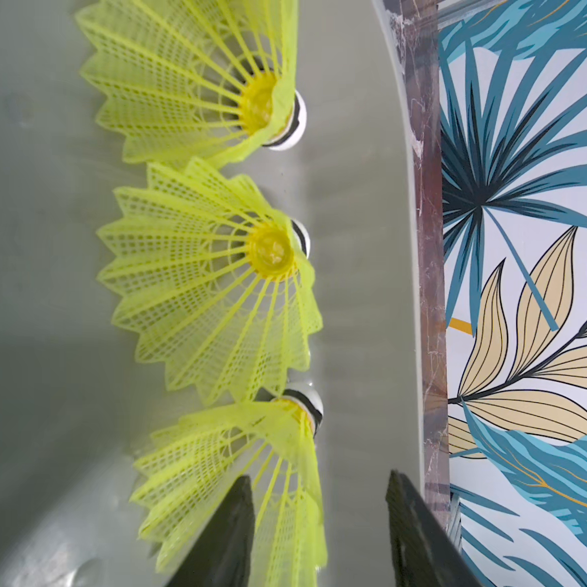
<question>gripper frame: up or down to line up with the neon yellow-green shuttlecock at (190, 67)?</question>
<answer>up</answer>
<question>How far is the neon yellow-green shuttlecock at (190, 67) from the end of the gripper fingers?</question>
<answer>13.2 centimetres</answer>
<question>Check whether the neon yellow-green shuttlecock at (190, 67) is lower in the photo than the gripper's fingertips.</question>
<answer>no</answer>
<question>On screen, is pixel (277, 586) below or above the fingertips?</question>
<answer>below</answer>
